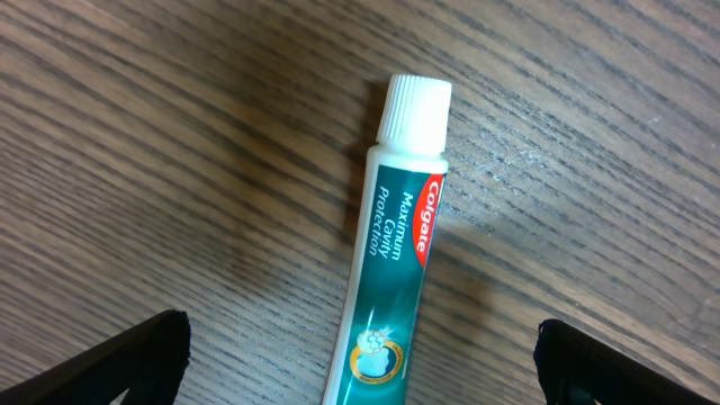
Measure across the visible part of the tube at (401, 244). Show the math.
True size ≈ 1.9 cm
Endpoints: (357, 237), (429, 250)
Size in the image = sqrt((429 - 357)^2 + (250 - 237)^2) = 73 px
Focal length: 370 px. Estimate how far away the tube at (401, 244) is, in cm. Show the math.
Distance = focal length * true size / size in the image = 370 * 1.9 / 73 = 9.6 cm
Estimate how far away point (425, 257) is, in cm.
9.7
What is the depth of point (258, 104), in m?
0.11
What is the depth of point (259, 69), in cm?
10.8
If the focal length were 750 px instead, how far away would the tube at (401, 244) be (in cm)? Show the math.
Distance = focal length * true size / size in the image = 750 * 1.9 / 73 = 19.5 cm
